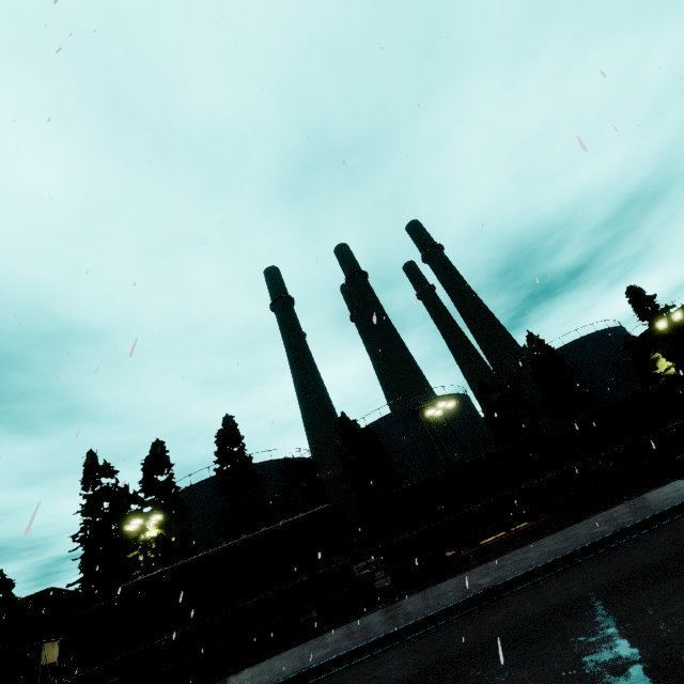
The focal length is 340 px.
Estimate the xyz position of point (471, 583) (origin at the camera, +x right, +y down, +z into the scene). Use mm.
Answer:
(4666, 8660, 12289)

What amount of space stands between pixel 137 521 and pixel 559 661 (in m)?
28.0

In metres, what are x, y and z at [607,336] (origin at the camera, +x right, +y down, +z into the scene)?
(30.41, -0.67, 39.16)

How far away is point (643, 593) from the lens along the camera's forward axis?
255 inches

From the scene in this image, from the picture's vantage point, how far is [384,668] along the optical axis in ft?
27.2

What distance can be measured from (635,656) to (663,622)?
3.46 feet

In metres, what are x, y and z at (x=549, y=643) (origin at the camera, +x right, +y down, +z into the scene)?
(3.68, 5.35, 6.05)

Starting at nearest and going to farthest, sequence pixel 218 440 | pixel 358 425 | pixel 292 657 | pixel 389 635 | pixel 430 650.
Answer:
pixel 430 650 → pixel 389 635 → pixel 292 657 → pixel 218 440 → pixel 358 425

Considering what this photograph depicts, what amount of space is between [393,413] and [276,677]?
28.1m

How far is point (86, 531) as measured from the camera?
30.2 m

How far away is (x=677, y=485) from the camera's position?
1457 cm

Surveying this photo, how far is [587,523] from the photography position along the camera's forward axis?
575 inches

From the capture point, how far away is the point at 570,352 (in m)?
39.0

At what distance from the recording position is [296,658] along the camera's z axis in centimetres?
1188

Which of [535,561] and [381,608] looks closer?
[535,561]

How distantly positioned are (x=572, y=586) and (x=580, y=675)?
186 inches

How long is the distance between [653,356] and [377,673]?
36581mm

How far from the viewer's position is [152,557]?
2472cm

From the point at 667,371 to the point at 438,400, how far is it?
66.4 ft

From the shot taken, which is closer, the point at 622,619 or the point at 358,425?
the point at 622,619

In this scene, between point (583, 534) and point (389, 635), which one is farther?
point (583, 534)

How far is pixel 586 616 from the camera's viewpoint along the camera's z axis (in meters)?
6.55

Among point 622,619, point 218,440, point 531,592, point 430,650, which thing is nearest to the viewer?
point 622,619
